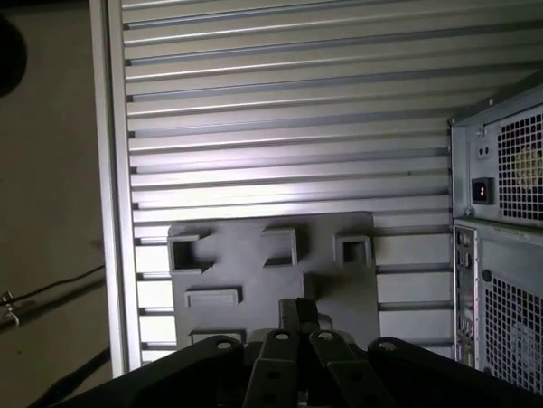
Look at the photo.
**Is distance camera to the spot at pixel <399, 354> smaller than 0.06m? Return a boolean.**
false

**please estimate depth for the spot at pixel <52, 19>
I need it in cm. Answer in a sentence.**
The range from the camera to the spot at pixel <52, 19> is 123.4cm.

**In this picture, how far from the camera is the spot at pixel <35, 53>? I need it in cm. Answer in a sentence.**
The distance between the lens and the spot at pixel <35, 53> is 124.6cm.

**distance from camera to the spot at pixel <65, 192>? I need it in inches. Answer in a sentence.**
The estimated depth of the spot at pixel <65, 192> from the camera is 49.6in.

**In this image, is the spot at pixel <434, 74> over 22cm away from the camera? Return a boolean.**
true

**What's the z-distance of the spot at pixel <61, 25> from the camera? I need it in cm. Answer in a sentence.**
The camera sees the spot at pixel <61, 25> at a depth of 123.2cm.

